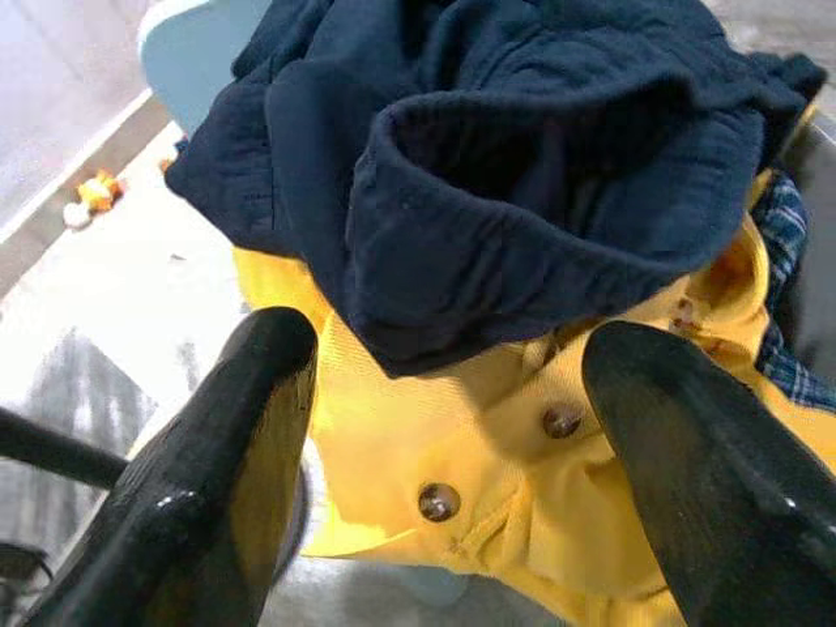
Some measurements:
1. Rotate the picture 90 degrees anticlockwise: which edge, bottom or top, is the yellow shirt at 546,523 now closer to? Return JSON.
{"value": "top"}
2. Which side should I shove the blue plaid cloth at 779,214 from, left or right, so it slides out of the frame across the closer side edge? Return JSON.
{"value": "left"}
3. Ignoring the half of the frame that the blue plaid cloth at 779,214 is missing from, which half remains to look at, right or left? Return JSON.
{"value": "right"}
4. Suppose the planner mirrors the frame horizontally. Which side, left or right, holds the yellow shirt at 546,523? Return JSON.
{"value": "left"}
